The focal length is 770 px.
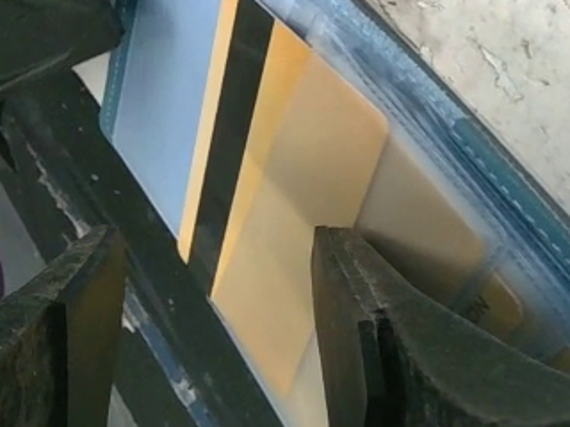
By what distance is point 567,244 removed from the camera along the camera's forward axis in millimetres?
118

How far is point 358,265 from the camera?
12.1 cm

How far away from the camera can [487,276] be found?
13.2 centimetres

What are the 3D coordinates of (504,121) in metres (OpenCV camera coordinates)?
(0.035, -0.015, 0.124)

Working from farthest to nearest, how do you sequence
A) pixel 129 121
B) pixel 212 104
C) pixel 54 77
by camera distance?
pixel 54 77
pixel 129 121
pixel 212 104

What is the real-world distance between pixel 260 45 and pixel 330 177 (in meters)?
0.03

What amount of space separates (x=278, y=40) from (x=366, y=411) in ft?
0.27

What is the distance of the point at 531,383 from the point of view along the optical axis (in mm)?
77

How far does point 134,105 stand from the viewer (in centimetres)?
21.5

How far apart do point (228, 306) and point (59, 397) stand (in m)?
0.10

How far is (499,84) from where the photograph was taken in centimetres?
12.2

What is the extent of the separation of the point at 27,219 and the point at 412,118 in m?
0.28

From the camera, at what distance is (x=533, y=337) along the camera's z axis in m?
0.13

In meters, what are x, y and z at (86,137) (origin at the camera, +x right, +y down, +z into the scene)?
(-0.074, -0.028, 0.284)

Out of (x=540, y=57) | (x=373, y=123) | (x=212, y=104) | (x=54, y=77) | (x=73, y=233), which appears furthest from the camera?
(x=73, y=233)

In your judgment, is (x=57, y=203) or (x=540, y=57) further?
(x=57, y=203)

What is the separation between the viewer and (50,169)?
0.33m

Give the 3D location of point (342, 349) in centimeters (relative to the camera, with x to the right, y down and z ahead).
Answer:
(0.9, 2.1, 12.4)

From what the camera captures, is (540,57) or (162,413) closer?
(540,57)

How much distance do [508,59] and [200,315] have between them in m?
0.15

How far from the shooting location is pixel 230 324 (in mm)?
206

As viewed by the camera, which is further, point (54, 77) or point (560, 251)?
point (54, 77)
